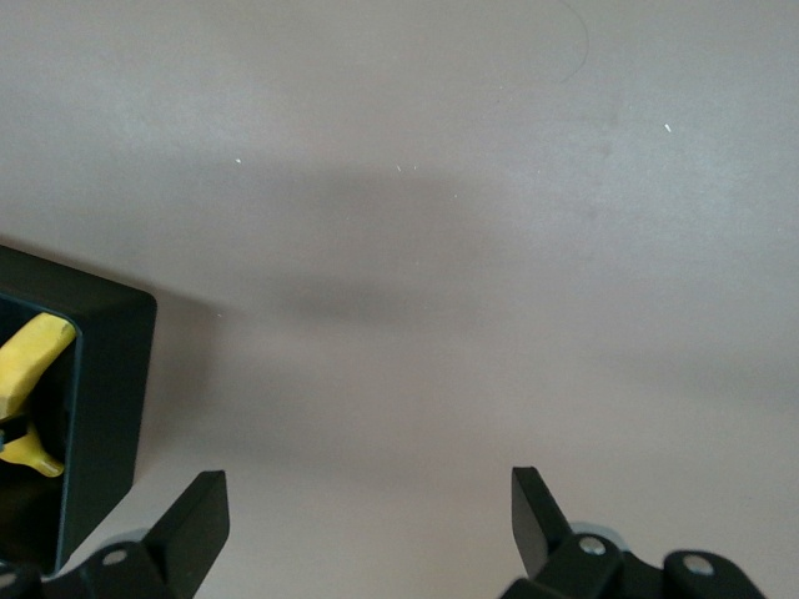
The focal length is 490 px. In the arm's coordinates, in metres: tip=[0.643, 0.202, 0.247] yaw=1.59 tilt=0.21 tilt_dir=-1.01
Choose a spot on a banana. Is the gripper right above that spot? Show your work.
Banana: at (40, 342)
Where the gripper would land: (439, 307)
Gap right in the picture ≈ -0.351 m
Gap up in the picture ≈ -0.030 m
Picture right, in the arm's axes = (cos(yaw), sin(yaw)) = (cos(1.59), sin(1.59)) = (-0.019, 1.000)
Picture up, in the arm's axes = (-sin(yaw), cos(yaw)) = (-1.000, -0.019)
Move = gap right * picture right + gap up * picture up = -0.351 * (-0.019, 1.000) + (-0.030) * (-1.000, -0.019) = (0.037, -0.350) m
Goal = tip + move = (0.643, 0.202) + (0.037, -0.350) = (0.680, -0.148) m
Length of the move = sqrt(0.037^2 + (-0.350)^2) = 0.352 m
Lined up (within 0.02 m)? 0.352 >= 0.02, so no
